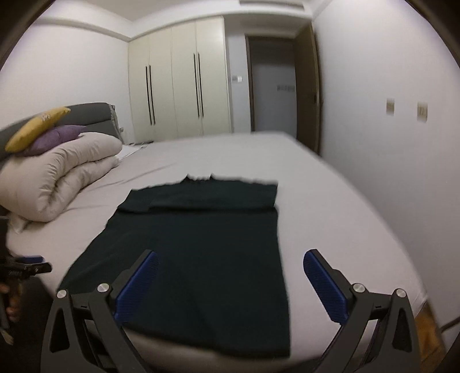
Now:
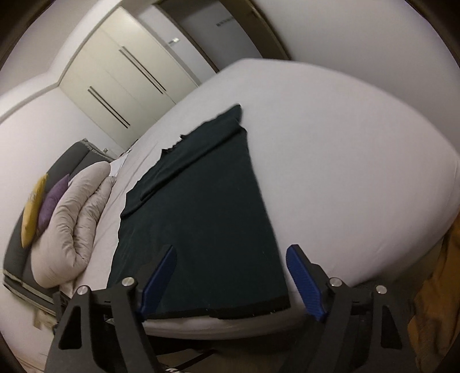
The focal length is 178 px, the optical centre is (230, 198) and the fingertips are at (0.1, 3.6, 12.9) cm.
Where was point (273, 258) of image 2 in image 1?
[283, 321]
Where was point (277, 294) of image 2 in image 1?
[279, 347]
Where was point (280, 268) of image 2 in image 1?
[287, 329]
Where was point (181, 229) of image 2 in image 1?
[188, 264]
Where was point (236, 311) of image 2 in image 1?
[235, 351]
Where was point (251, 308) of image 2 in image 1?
[251, 352]
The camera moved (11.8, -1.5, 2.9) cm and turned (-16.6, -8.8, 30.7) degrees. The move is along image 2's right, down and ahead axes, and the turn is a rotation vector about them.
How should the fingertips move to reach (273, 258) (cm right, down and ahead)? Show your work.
Same point in image 1: (283, 321)
Lens distortion: too large to triangulate
Estimated depth: about 17.5 cm
Right of the camera: about 4.5 cm
Down from the camera: about 6.4 cm
From the fingertips = (right, down, depth) - fingertips = (4.5, 6.4, 17.5) - (0.1, 3.6, 12.9) = (4.4, 2.8, 4.6) cm
Between the fingers? no
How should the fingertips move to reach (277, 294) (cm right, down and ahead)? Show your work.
Same point in image 1: (279, 347)
Lens distortion: too large to triangulate
Estimated depth: about 14.7 cm
Right of the camera: about 4.5 cm
Down from the camera: about 9.2 cm
From the fingertips = (right, down, depth) - fingertips = (4.5, 9.2, 14.7) - (0.1, 3.6, 12.9) = (4.4, 5.6, 1.8) cm
Between the fingers? no
